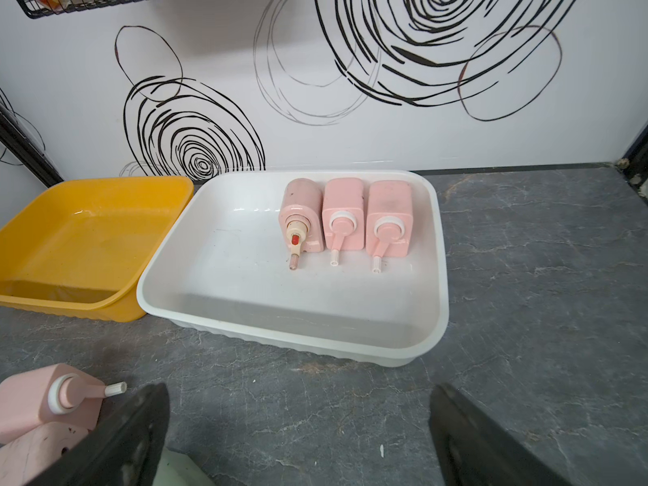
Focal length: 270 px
**Camera-to-point [443, 263] range, in millimeters? A rough figure will do.**
288

**Measure point [128, 225] to point [607, 347], straight line. (Unit: millimeters) A rough figure will do.**
698

**Let me know the depth of point [612, 252]. (Unit: millimeters) A rough figure will do.**
361

